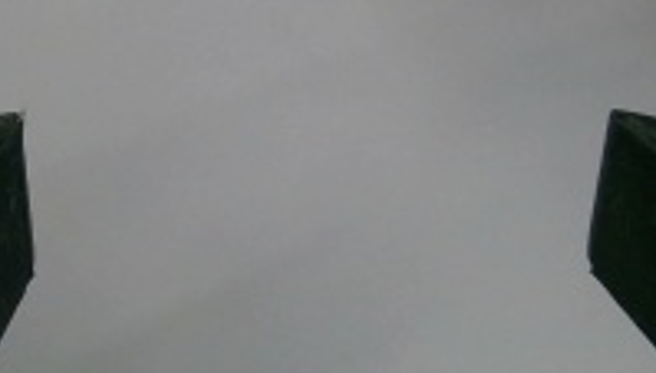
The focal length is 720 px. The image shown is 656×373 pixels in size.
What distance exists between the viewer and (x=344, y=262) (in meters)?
0.227

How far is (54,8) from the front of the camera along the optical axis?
0.272 metres

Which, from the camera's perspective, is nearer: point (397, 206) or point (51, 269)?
point (51, 269)

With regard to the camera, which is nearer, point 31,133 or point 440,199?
point 31,133

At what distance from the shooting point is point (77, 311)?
7.73 inches

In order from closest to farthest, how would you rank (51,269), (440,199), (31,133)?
(51,269) → (31,133) → (440,199)

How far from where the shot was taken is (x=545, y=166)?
0.893 feet

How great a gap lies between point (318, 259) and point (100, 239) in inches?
2.62

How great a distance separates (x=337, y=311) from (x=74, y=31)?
0.149 m

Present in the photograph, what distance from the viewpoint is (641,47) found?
0.334 m

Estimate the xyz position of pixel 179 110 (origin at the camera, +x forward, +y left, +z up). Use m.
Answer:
(0.252, 0.054, 0.027)

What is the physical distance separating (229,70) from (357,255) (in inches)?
3.55

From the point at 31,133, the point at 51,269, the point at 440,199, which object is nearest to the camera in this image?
the point at 51,269

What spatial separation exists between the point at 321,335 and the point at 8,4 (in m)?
0.179

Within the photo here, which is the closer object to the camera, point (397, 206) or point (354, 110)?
point (397, 206)

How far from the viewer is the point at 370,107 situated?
0.273m

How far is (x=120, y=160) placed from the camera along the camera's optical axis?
23.2 cm

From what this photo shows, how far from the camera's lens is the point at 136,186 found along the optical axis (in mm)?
227

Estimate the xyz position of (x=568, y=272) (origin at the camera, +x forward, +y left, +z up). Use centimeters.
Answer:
(24.3, -7.5, -2.6)

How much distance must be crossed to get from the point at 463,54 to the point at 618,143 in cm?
21.4

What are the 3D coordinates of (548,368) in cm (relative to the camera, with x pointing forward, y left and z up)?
(21.9, -6.1, -5.1)

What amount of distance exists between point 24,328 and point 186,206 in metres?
0.061

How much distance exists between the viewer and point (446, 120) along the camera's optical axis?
27.7 cm
